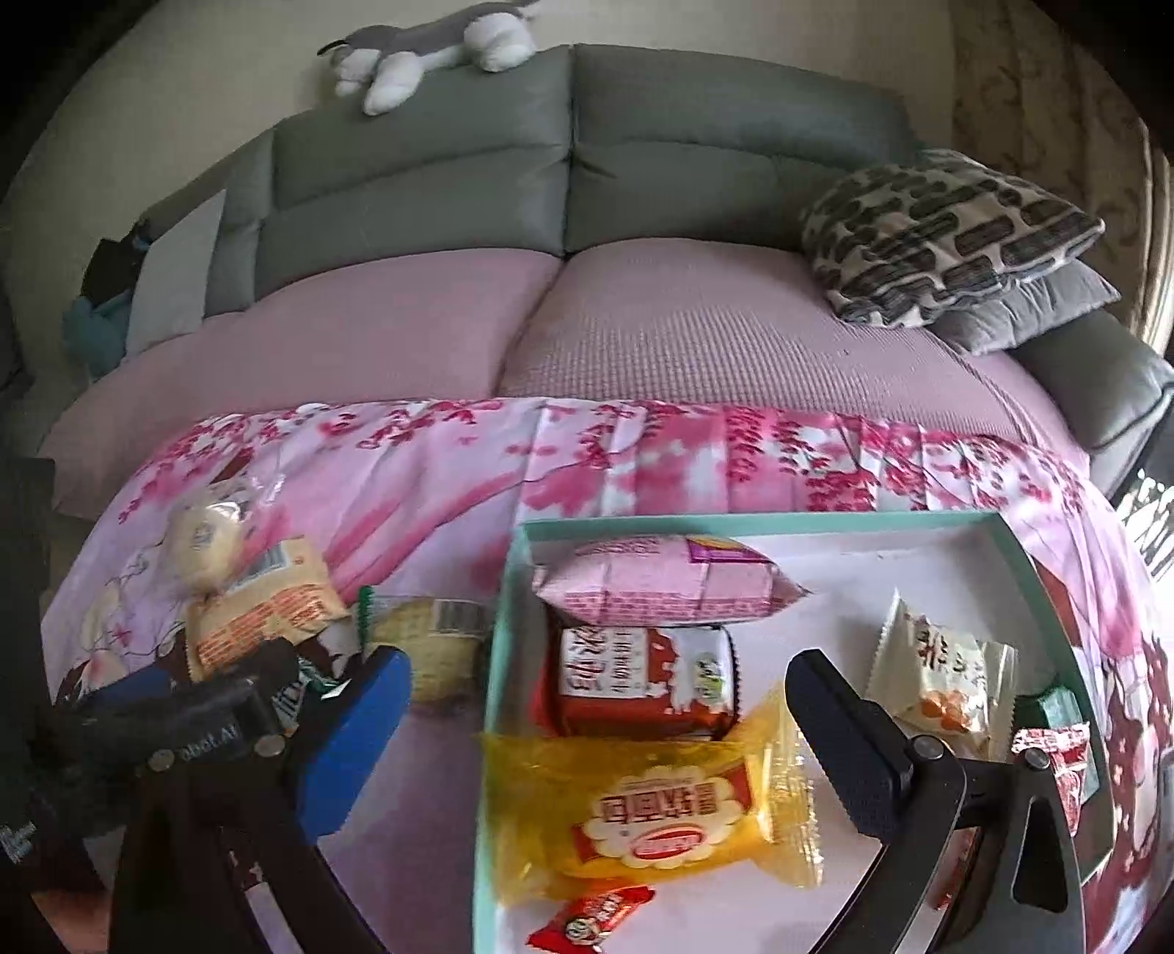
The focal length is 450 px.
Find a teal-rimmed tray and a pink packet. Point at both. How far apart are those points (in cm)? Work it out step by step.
Teal-rimmed tray: pixel (507, 660), depth ≈ 16.5 cm
Pink packet: pixel (660, 583), depth ≈ 16.3 cm
Offset across the image ≈ 6.5 cm
Depth offset = 16.5 - 16.3 = 0.2 cm
Distance = √(offset across the image² + depth offset²) = √(6.5² + 0.2²) = 6.5 cm
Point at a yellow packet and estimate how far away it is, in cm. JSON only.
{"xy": [660, 807], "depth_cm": 10.1}
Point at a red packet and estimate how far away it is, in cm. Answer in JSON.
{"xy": [646, 678], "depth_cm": 15.4}
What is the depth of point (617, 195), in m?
0.68
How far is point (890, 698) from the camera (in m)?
0.15
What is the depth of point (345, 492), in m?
0.26
